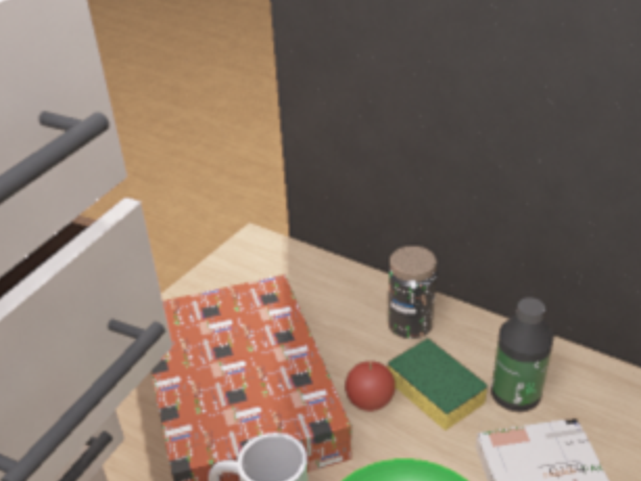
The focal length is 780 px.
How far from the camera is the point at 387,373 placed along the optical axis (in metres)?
0.912

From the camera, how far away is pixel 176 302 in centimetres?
101.8

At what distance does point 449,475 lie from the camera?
832 mm

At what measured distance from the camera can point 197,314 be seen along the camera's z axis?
0.997 metres

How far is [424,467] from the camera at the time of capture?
843 mm

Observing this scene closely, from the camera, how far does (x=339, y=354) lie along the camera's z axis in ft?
3.324

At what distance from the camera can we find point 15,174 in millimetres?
379

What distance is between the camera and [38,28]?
0.417 m
